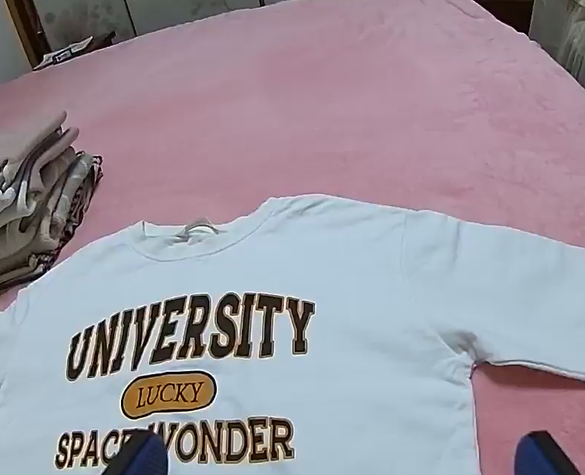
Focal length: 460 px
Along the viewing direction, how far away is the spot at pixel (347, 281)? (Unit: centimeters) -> around 42.7 cm
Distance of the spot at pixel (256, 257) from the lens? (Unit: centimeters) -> around 48.1 cm
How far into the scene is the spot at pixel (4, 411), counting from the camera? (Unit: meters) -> around 0.399 m
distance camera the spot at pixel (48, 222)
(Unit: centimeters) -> around 58.7 cm
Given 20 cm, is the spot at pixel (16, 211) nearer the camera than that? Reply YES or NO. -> NO
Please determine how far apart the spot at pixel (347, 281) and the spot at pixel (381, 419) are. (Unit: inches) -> around 5.7 in
